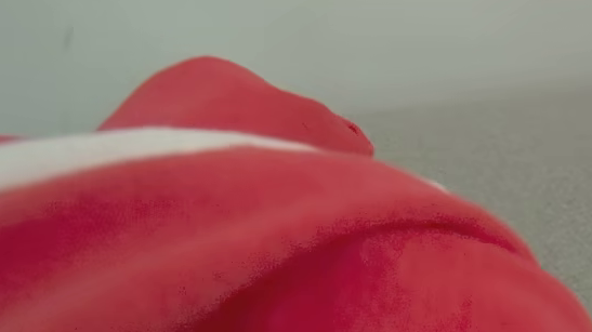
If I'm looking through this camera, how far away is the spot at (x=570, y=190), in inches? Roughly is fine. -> 11 in
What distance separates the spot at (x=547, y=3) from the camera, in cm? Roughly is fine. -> 50 cm
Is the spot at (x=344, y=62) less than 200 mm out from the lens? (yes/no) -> no
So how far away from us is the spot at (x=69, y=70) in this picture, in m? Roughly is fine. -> 0.43 m
